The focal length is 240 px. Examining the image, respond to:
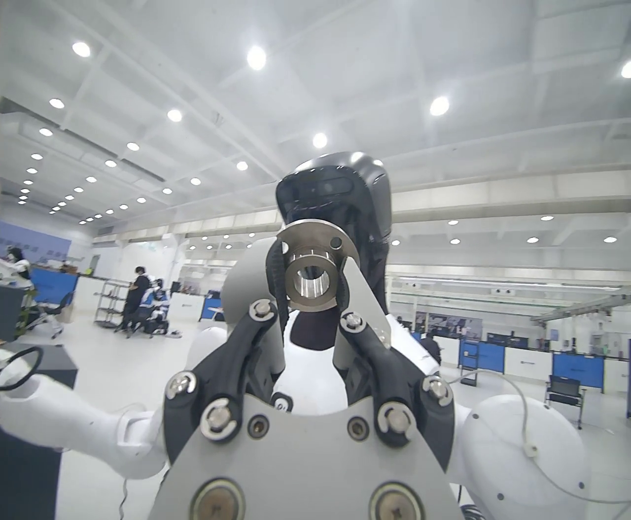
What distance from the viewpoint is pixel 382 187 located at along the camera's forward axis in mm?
331

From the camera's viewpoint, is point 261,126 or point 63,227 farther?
point 63,227

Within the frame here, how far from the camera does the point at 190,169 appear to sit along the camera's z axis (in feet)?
20.45

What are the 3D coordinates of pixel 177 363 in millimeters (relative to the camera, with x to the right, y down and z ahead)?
(-2319, 1777, 4106)

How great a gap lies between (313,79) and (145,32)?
267.6 centimetres

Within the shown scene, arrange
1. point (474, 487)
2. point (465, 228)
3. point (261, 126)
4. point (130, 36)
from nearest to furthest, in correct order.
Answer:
1. point (474, 487)
2. point (130, 36)
3. point (261, 126)
4. point (465, 228)

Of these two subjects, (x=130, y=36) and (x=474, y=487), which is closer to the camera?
(x=474, y=487)

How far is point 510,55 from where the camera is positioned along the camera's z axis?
3.12m

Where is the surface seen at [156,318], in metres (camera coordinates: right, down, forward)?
(-3.587, 1.306, 5.486)

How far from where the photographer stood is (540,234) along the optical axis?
6126 mm

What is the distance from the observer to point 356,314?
3.72 inches

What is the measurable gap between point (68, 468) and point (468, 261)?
900.8 cm

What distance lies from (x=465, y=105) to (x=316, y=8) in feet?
9.49

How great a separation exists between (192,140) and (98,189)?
172.23 inches

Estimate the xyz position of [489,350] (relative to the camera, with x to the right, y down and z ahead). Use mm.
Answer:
(5080, 2438, 6327)

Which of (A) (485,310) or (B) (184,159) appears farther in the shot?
(A) (485,310)

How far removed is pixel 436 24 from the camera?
2.95 metres

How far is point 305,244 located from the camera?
0.438 feet

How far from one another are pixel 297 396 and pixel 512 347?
8.72m

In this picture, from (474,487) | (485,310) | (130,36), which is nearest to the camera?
(474,487)

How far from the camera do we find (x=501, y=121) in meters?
4.10

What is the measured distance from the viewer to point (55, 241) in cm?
621.8

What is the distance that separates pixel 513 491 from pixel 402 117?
5300 mm
